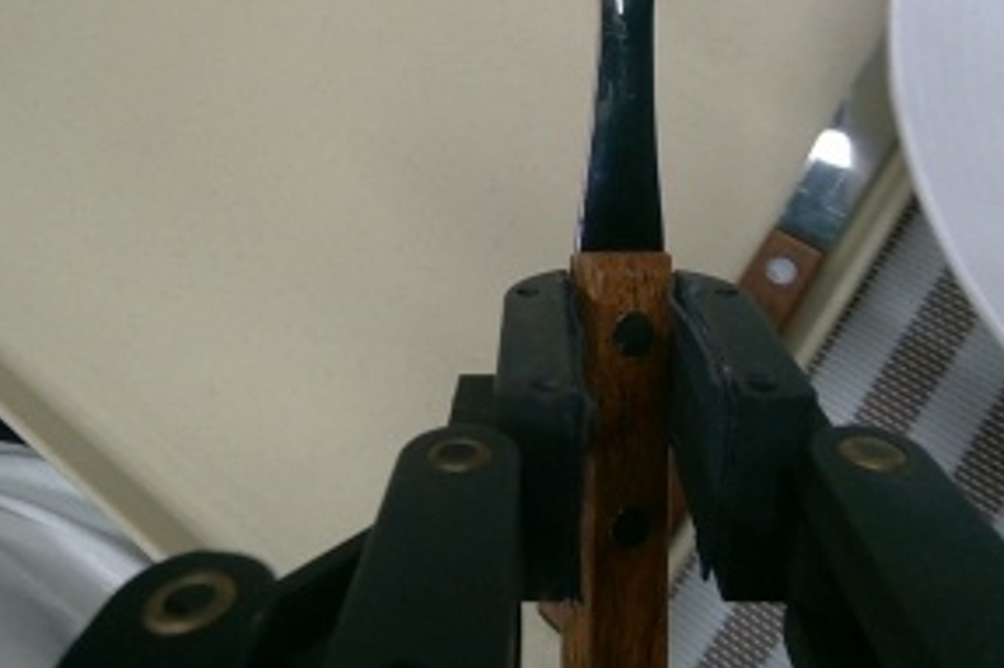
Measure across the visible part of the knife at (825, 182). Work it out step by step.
Real size ~ 1.4 cm
Edges: (805, 169), (858, 203)
Size in the image = sqrt((858 - 805)**2 + (203 - 169)**2) = 63 px
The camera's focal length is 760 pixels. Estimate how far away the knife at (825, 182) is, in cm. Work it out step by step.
Distance = focal length * real size / size in the image = 760 * 1.4 / 63 = 16.9 cm
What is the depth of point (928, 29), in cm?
14.4
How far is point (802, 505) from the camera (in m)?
0.071
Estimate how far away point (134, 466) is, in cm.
19.9
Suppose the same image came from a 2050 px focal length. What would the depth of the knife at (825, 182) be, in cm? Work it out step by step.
Distance = focal length * real size / size in the image = 2050 * 1.4 / 63 = 45.6 cm
